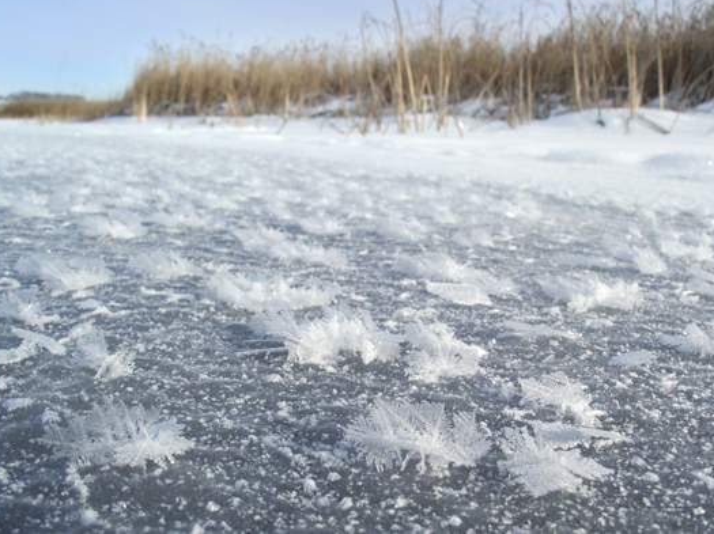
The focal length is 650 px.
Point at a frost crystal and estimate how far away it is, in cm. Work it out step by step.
Position in the image: (119, 438)
Endpoints: (44, 438), (192, 443)
Apparent size = sqrt((192 - 44)^2 + (443 - 438)^2) = 148 px
Physical size: about 4.3 cm
Distance from the camera = focal length * physical size / apparent size = 650 * 4.3 / 148 = 18.9 cm
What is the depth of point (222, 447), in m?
0.188
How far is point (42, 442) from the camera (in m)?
0.187
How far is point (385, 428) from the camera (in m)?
0.191
